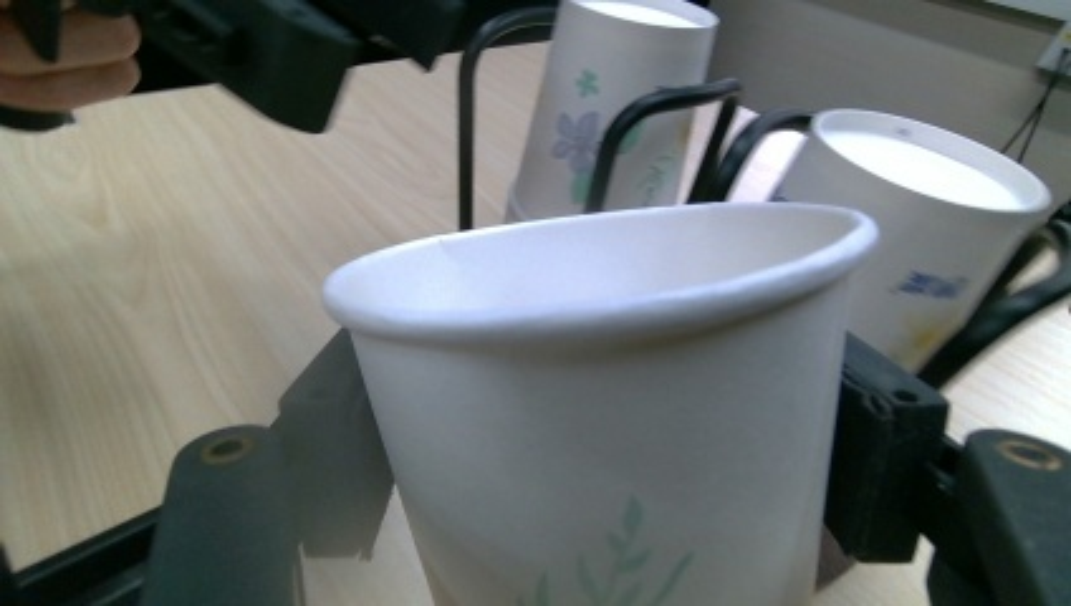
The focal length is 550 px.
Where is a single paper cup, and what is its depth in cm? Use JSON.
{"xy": [607, 417], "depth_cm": 5.2}
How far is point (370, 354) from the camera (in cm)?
6.2
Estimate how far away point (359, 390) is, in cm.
7.6
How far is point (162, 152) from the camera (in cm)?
34.8
